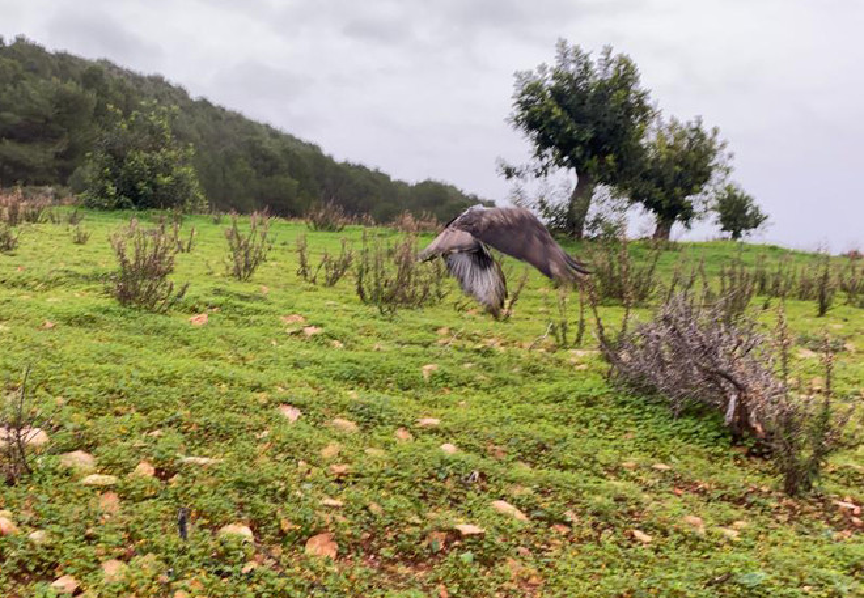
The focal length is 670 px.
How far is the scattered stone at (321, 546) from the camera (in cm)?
285.7
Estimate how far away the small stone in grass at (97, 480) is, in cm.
303.9
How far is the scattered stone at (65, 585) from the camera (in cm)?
239.3
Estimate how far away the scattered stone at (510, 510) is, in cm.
327.7
